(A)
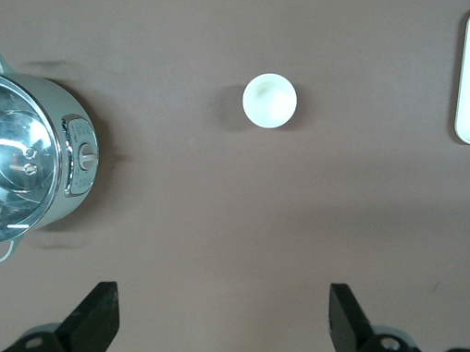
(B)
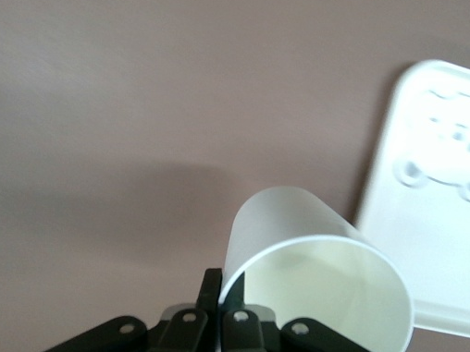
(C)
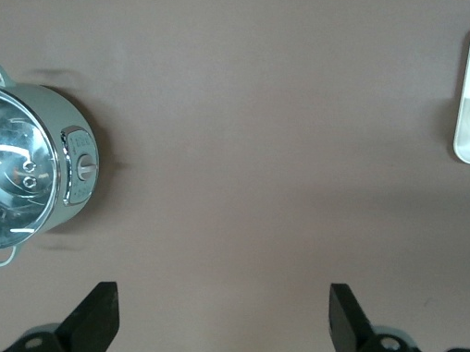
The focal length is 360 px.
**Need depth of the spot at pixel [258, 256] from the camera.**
64.2 cm.

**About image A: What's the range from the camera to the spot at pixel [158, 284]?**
65.0 cm.

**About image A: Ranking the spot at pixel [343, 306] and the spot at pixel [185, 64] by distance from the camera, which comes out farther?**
The spot at pixel [185, 64].

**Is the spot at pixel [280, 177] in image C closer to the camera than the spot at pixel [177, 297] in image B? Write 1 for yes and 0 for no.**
0

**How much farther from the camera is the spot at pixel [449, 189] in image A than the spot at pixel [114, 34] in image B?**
32.8 cm.

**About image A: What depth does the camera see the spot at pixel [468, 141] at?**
56.8 cm.

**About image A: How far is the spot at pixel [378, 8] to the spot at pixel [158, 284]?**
59.7 cm.

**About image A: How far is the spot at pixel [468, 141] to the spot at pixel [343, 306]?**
56.6 cm.

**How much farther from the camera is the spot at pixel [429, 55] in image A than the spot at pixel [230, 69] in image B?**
28.8 cm.

